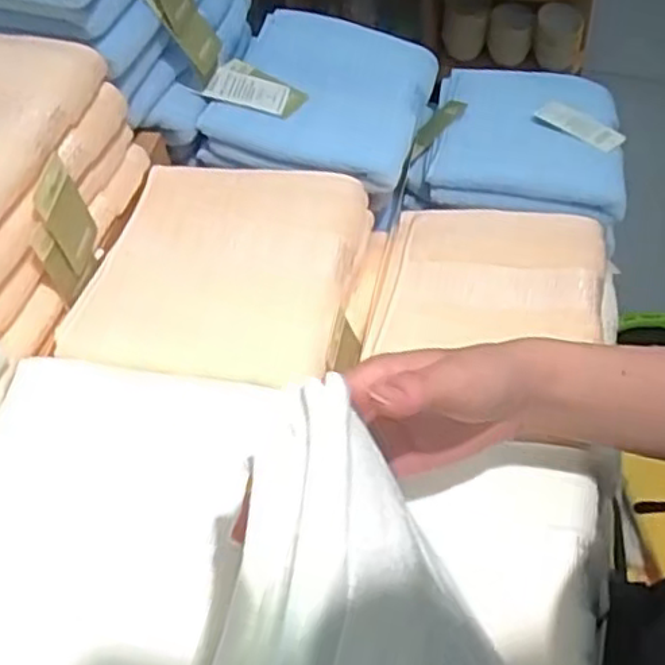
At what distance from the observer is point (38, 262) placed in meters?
0.50

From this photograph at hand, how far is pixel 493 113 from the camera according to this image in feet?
2.27

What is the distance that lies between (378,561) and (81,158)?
0.35m

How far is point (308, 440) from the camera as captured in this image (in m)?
0.28

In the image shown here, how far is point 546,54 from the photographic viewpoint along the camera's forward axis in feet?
6.33

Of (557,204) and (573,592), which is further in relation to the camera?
(557,204)

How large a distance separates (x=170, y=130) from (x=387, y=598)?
45.4cm

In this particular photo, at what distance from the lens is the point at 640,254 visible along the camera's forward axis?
6.846 feet

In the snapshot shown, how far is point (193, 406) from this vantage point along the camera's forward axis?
47.5 cm

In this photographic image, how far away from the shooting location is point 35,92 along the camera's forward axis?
0.49m

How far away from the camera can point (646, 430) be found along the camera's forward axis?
42.4 centimetres

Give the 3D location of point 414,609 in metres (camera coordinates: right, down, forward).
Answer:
(0.028, 0.087, 0.276)

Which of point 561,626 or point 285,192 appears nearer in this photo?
point 561,626

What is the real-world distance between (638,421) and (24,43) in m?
0.44

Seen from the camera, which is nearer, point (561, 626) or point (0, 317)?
point (561, 626)

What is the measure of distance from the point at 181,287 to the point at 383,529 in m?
0.28

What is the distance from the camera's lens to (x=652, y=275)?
2.08 meters

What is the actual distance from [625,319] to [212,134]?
75.7 cm

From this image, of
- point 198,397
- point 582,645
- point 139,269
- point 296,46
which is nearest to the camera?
point 582,645

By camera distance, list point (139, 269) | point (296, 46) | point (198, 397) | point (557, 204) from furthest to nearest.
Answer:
point (296, 46), point (557, 204), point (139, 269), point (198, 397)

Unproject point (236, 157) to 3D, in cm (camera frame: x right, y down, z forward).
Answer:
(-7.6, -14.3, 64.0)

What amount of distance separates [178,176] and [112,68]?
0.09 metres

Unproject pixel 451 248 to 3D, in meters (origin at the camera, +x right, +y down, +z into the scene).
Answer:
(0.092, -0.065, 0.608)
